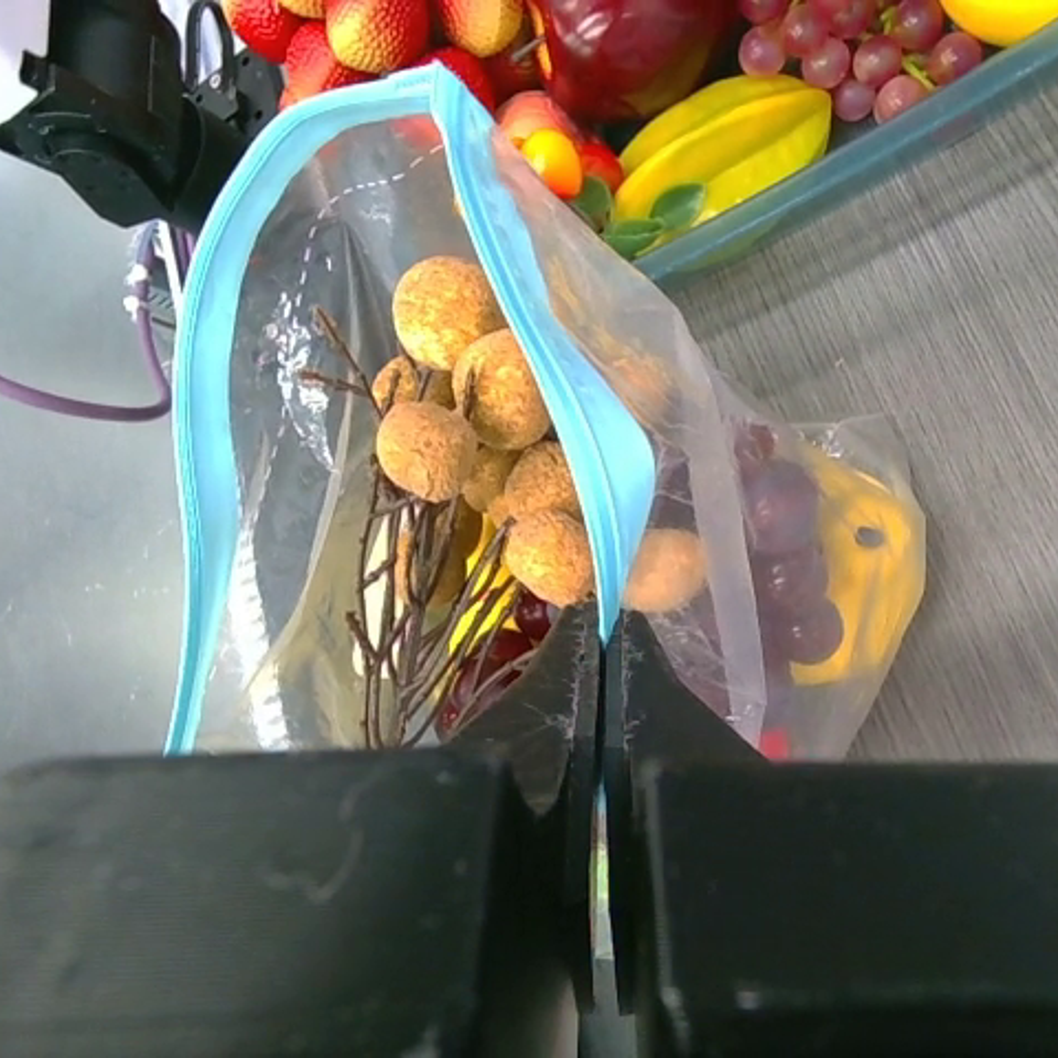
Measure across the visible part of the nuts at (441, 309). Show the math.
Actual size ≈ 2.1 cm
Opposite edges: (410, 270), (470, 346)
Apparent size = √((470 - 410)² + (346 - 270)²) = 97 px
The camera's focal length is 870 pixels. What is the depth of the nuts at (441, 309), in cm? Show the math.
Distance from the camera = focal length × actual size / apparent size = 870 × 2.1 / 97 = 18.8 cm
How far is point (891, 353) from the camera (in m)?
0.340
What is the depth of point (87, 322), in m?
0.554
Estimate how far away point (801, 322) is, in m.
0.356
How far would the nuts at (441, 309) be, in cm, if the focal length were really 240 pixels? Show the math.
Distance from the camera = focal length × actual size / apparent size = 240 × 2.1 / 97 = 5.2 cm
